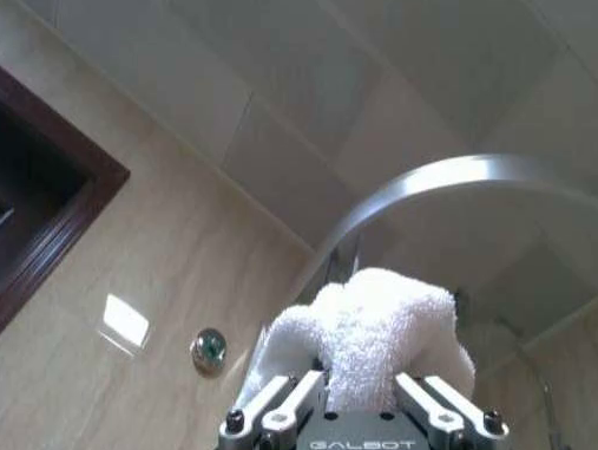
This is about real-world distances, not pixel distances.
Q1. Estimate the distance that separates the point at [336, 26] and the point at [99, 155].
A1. The segment joining the point at [336, 26] and the point at [99, 155] has a length of 734mm.

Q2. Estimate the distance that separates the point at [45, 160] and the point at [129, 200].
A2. The segment joining the point at [45, 160] and the point at [129, 200] has a length of 230mm.

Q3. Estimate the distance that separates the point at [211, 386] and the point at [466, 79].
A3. The segment joining the point at [211, 386] and the point at [466, 79] has a length of 914mm.

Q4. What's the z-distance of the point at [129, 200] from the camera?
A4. The distance from the camera to the point at [129, 200] is 1172mm.

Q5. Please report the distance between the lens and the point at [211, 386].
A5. The point at [211, 386] appears at a camera distance of 1038mm.

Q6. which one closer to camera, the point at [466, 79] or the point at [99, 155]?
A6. Of the two, the point at [466, 79] and the point at [99, 155], the one nearest the camera is the point at [466, 79].

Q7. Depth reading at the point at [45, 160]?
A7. The point at [45, 160] is at a depth of 1140mm.

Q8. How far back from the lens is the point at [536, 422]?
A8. The point at [536, 422] lies at roughly 1183mm from the camera.

